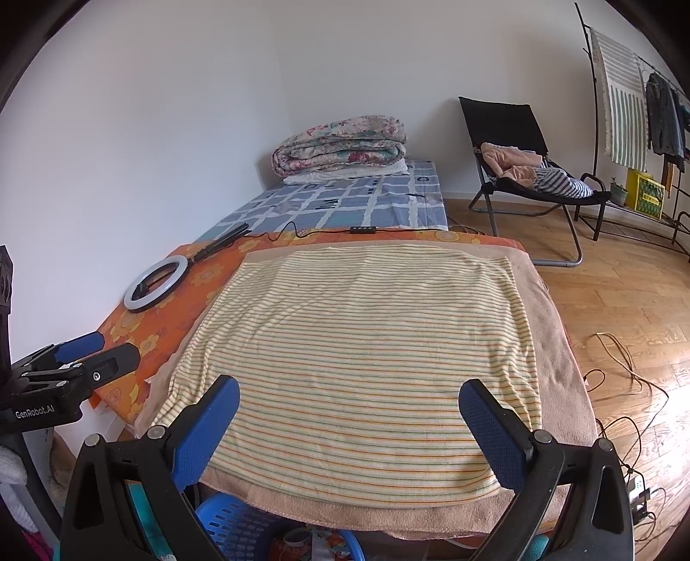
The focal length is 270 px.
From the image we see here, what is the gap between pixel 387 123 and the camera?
1.05 m

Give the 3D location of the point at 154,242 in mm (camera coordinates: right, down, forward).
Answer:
(-711, -211, 775)

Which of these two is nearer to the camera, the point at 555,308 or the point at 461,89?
the point at 555,308

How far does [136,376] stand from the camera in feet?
1.25

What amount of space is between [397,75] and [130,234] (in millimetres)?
1732

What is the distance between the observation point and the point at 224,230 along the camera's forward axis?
0.98 m

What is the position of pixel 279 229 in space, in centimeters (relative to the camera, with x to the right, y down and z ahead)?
(-22.4, -23.2, 84.0)

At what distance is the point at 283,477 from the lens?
23.3cm

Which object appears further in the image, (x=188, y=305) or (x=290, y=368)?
(x=188, y=305)

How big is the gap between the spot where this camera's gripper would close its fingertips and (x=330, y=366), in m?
0.22

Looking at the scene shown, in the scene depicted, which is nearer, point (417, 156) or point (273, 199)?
point (273, 199)

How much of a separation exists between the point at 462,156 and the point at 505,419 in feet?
6.12

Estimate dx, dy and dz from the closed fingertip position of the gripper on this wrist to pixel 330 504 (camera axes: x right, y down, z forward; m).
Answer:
(-0.018, 0.169, 0.079)

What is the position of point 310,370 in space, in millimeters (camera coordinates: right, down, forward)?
(-49, 93, 341)

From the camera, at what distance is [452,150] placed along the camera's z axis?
1471mm

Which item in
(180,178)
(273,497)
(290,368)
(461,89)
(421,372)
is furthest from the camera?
(461,89)

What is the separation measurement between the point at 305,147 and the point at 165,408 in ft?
4.38

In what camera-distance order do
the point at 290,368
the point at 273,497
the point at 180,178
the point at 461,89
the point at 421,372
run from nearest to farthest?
1. the point at 273,497
2. the point at 421,372
3. the point at 290,368
4. the point at 180,178
5. the point at 461,89

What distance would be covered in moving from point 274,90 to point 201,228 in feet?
3.77

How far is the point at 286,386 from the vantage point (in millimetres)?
325

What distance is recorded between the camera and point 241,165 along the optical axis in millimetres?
1197

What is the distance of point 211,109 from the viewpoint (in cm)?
89.0

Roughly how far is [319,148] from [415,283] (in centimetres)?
111.9

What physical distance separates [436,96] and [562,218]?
117.6 centimetres

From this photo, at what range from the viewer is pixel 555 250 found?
1038 millimetres

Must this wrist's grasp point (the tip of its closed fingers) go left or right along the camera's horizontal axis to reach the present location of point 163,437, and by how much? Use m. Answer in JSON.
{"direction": "left", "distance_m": 0.060}

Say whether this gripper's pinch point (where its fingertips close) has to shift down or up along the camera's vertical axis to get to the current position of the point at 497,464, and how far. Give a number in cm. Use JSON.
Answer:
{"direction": "down", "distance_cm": 2.0}
